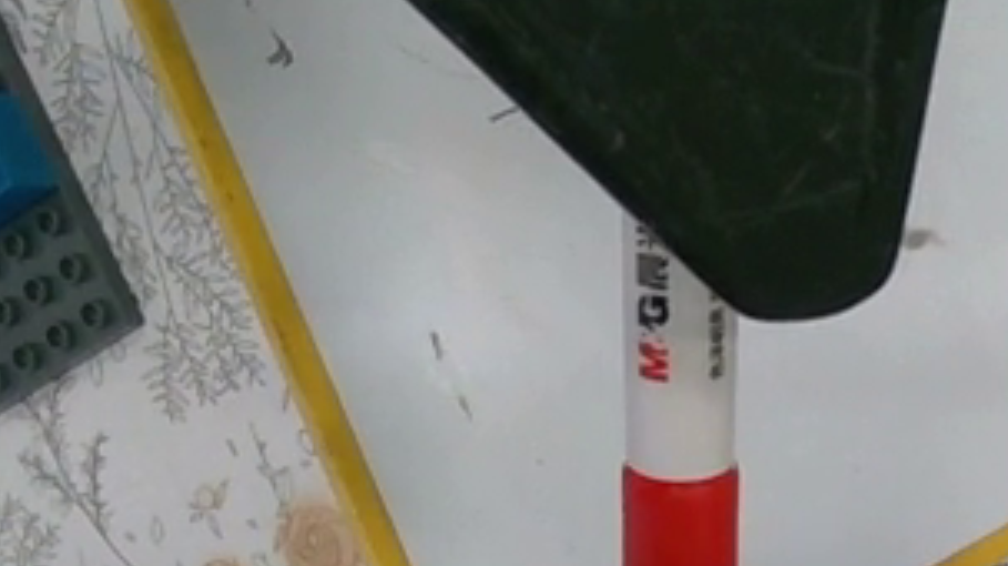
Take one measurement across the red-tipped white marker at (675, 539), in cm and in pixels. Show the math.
Actual size ≈ 1.0 cm
Edge pixels: (623, 539), (736, 539)
Size in pixels = 736 − 623 = 113 px
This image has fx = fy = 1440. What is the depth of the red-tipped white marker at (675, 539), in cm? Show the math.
Distance = focal length × actual size / size in pixels = 1440 × 1.0 / 113 = 12.7 cm
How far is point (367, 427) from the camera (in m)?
0.227
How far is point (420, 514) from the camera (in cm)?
22.9
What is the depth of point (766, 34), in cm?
9.6
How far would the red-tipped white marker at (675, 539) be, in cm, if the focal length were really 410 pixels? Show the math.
Distance = focal length × actual size / size in pixels = 410 × 1.0 / 113 = 3.6 cm
